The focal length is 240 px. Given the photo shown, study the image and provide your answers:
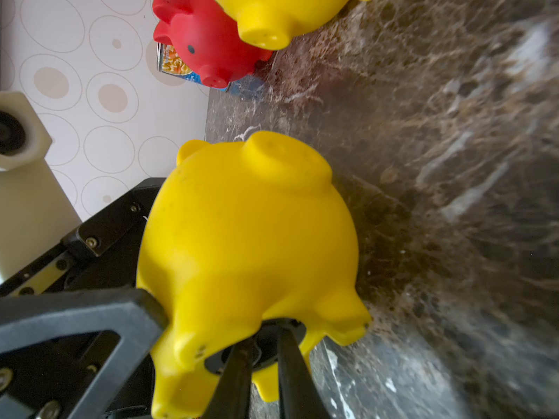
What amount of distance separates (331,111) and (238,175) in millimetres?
98

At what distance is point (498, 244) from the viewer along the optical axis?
7.8 centimetres

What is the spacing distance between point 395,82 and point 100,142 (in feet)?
2.091

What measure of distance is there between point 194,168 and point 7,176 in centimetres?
11.2

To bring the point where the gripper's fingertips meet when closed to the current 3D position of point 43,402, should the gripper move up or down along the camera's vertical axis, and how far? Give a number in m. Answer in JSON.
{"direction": "down", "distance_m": 0.018}

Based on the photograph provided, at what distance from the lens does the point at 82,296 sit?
7.5cm

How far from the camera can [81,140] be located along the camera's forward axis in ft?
1.671

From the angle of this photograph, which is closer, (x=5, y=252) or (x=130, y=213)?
(x=5, y=252)

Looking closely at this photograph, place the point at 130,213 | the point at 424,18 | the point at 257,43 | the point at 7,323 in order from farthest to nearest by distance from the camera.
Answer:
1. the point at 130,213
2. the point at 257,43
3. the point at 424,18
4. the point at 7,323

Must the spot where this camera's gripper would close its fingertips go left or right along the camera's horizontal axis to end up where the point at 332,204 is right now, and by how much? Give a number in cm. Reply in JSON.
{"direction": "right", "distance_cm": 2.6}

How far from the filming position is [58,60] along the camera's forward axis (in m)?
0.471

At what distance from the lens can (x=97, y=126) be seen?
1.703 feet

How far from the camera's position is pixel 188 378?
3.37 inches

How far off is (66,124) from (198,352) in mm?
654

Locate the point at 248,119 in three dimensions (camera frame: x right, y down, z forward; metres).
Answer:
(-0.039, -0.104, 0.290)

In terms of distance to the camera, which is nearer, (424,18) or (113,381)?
(113,381)

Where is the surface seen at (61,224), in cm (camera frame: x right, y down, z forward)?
(-13.7, 0.9, 13.8)

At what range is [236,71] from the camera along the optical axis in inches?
9.45

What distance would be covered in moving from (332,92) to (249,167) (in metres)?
0.100

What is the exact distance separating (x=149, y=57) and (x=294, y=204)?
65.7 centimetres

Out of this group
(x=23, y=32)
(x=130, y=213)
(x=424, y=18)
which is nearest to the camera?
(x=424, y=18)

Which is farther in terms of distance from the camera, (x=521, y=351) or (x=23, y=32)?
(x=23, y=32)

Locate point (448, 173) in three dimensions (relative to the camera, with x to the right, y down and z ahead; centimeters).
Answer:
(6.2, -1.3, 9.2)

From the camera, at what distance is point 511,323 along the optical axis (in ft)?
0.241

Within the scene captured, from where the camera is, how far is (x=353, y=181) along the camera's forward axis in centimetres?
13.2

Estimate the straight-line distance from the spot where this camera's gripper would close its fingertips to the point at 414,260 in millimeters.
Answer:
68

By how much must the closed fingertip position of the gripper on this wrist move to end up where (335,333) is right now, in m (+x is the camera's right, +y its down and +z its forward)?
(0.028, -0.003, 0.002)
